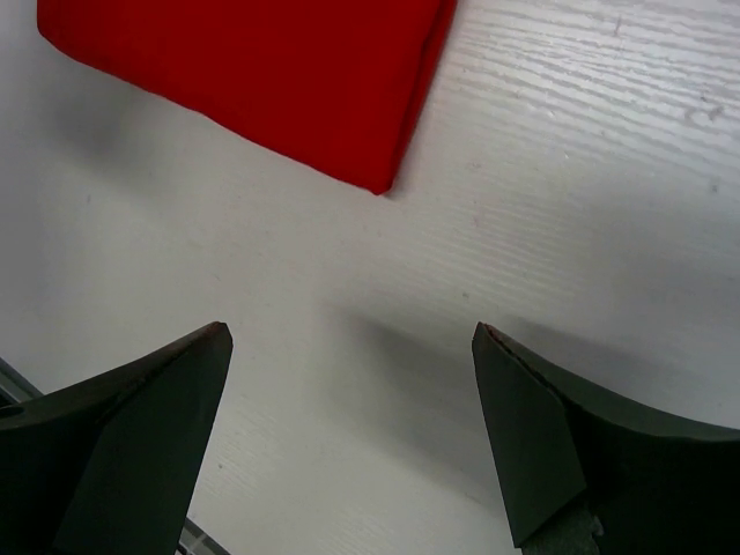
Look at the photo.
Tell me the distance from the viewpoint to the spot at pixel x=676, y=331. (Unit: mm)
153 mm.
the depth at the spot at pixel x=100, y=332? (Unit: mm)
Approximately 333 mm.
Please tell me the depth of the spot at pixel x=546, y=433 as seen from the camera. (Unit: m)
Roughly 0.090 m from the viewpoint.
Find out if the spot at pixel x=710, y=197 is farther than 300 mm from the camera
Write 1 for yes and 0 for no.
0
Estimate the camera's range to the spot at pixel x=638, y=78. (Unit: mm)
Depth: 143 mm.
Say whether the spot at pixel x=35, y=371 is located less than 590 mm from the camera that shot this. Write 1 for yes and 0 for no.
1
